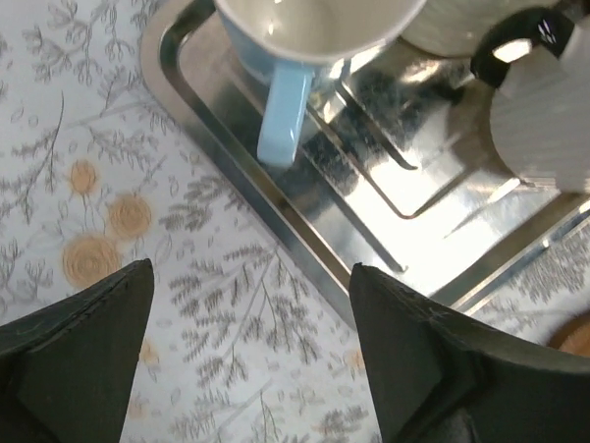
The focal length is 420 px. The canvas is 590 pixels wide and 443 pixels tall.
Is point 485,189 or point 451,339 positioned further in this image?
point 485,189

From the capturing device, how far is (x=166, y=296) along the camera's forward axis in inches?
10.55

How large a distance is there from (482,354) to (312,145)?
7.86 inches

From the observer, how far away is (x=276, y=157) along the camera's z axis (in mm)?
170

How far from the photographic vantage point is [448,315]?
99 mm

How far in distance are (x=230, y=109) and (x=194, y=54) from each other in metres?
0.040

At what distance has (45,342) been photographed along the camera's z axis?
74mm

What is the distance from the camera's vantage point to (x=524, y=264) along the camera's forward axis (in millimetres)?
273

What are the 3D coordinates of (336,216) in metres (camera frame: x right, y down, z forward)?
(0.025, -0.003, 0.265)

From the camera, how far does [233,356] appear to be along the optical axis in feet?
0.896

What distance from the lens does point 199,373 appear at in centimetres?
27.4

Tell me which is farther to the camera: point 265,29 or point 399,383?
point 265,29

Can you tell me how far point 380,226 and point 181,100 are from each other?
0.475 ft

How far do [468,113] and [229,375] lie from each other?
0.730ft

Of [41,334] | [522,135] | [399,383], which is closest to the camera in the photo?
[41,334]

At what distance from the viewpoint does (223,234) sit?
266 millimetres

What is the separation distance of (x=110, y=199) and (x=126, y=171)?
21 millimetres

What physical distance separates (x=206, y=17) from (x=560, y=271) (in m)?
0.268

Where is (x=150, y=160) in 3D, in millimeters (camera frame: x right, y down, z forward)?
(-91, -38, 260)

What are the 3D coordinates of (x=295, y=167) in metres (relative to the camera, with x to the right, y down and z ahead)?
(-0.001, -0.033, 0.261)

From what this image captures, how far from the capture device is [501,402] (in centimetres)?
6.3

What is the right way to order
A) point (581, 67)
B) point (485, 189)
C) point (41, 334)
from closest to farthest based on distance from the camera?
point (41, 334) → point (581, 67) → point (485, 189)

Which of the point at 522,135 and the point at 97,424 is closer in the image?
the point at 97,424
